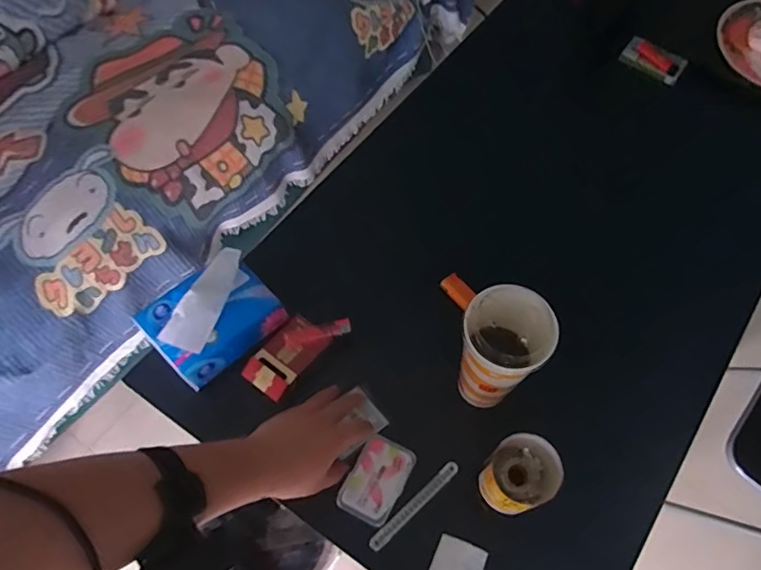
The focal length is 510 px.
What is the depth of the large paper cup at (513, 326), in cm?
53.5
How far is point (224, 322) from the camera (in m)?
0.55
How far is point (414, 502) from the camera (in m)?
0.56
